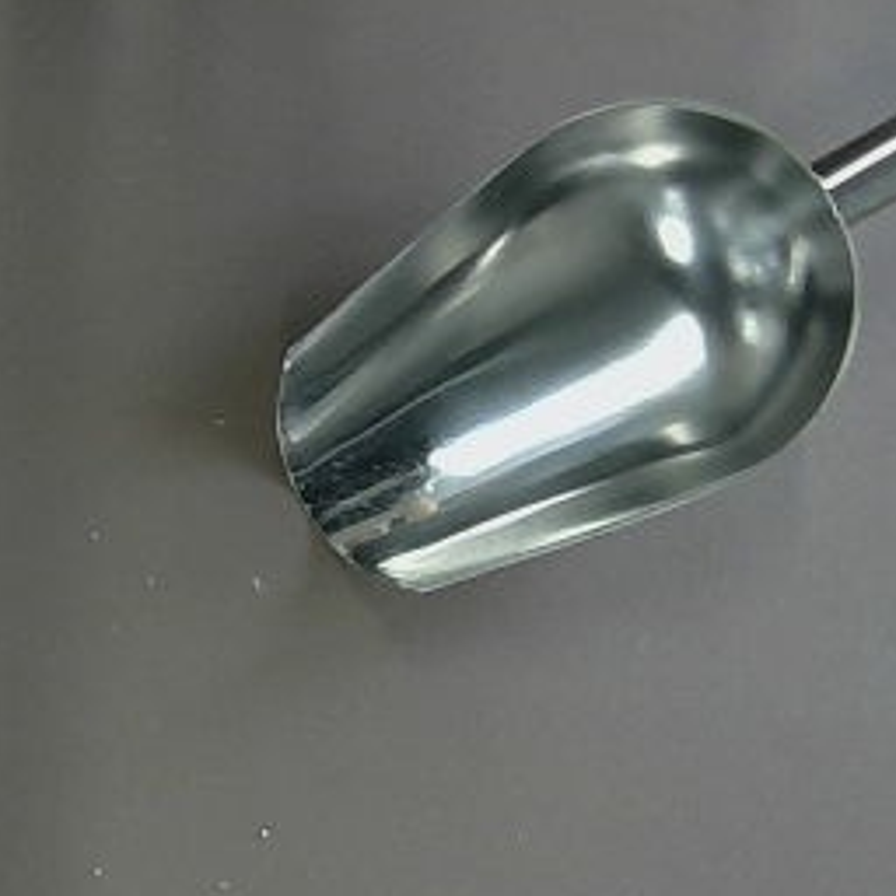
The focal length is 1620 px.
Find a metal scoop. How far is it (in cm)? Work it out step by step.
Pixel: (614, 327)
Endpoints: (621, 105), (831, 385)
Size in pixels = sqrt((831 - 621)^2 + (385 - 105)^2) = 350 px
True size: about 8.6 cm
Distance from the camera = focal length * true size / size in pixels = 1620 * 8.6 / 350 = 39.8 cm
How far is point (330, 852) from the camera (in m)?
0.411
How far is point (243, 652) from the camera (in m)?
0.417
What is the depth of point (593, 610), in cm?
42.2
